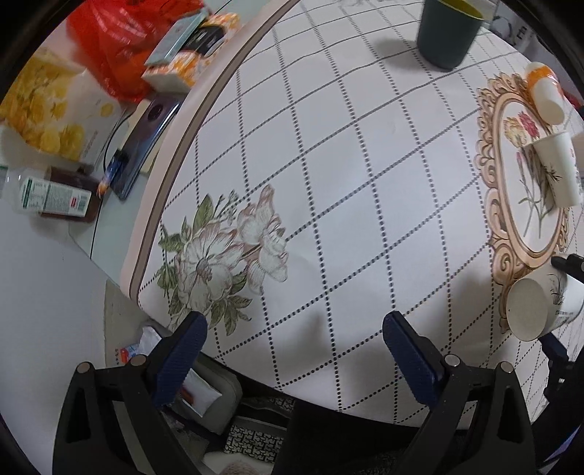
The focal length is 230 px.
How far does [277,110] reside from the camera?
20.0 centimetres

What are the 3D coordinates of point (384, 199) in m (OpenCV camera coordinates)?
(0.078, -0.041, 0.179)

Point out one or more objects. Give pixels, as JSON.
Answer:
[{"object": "orange-topped bottle", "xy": [545, 91]}, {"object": "dark green cup", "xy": [447, 29]}, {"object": "red bag", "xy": [109, 48]}]

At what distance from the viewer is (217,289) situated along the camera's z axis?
0.678ft

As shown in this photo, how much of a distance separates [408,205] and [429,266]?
57 mm

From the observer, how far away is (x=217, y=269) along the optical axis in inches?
8.17

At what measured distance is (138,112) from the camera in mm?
241

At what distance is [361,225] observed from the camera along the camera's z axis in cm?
18.2

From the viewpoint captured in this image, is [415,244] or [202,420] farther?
[202,420]

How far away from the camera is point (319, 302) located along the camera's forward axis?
0.615ft

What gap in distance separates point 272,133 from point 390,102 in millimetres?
126

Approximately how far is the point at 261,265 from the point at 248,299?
0.04m

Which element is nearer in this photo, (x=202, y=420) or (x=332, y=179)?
(x=332, y=179)

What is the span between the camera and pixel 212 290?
208mm

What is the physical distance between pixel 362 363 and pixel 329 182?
165 mm

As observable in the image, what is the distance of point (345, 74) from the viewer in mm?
186

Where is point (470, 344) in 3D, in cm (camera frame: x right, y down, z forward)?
(17.7, 9.6, 15.6)

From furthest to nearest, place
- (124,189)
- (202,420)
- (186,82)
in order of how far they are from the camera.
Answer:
1. (202,420)
2. (124,189)
3. (186,82)
